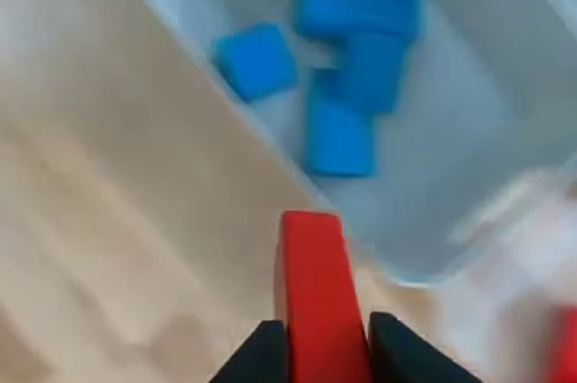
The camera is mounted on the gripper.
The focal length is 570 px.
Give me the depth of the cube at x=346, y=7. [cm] 29.4 cm
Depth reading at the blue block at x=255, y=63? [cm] 28.9 cm
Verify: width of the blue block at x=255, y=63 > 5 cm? no
